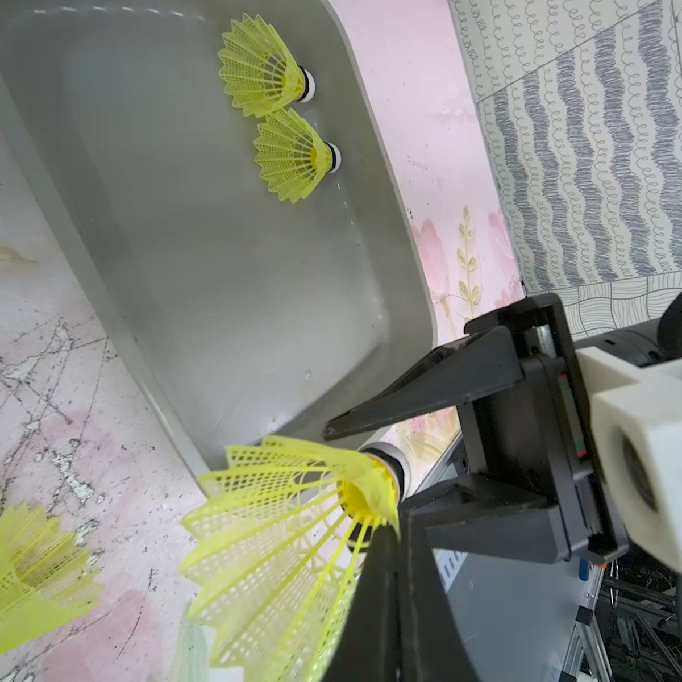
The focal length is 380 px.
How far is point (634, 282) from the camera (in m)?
0.655
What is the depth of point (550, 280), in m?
0.744
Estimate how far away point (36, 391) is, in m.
0.218
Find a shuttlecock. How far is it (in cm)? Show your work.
Pixel: (266, 81)
Edge pixels: (229, 94), (286, 47)
Span in the image = sqrt((286 - 229)^2 + (94 - 47)^2) = 74 px
True span: about 5.9 cm
Depth = focal length * true span / span in the image = 380 * 5.9 / 74 = 30.3 cm
